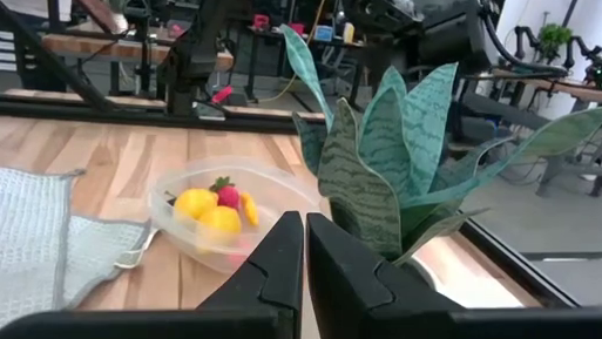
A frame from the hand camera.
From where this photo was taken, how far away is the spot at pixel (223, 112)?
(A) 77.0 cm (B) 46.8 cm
A

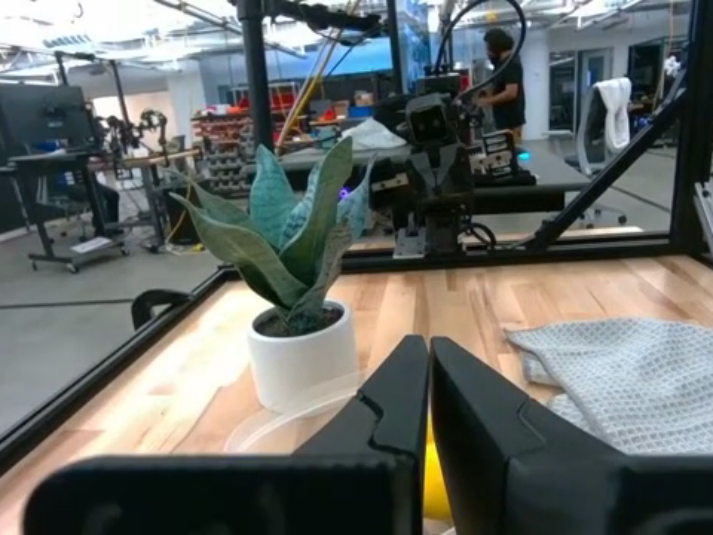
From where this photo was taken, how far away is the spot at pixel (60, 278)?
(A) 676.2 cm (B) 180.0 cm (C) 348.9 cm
C

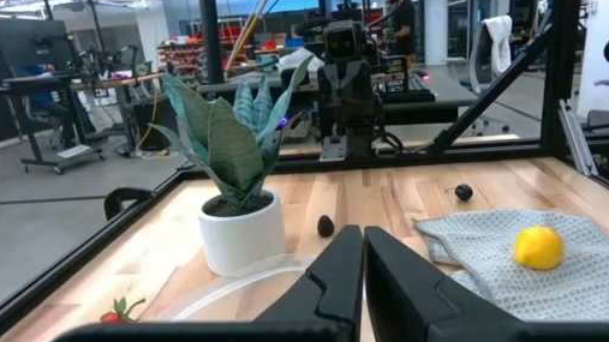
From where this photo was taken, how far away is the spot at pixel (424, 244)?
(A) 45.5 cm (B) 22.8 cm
A

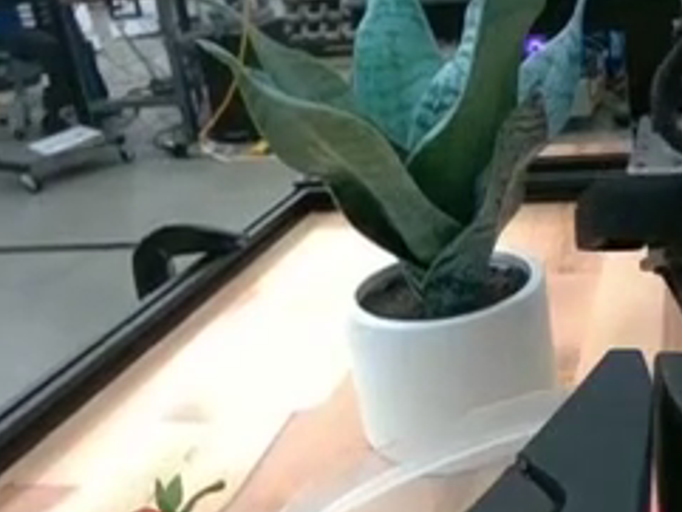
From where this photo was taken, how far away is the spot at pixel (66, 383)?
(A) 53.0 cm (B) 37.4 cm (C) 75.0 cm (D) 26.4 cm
A

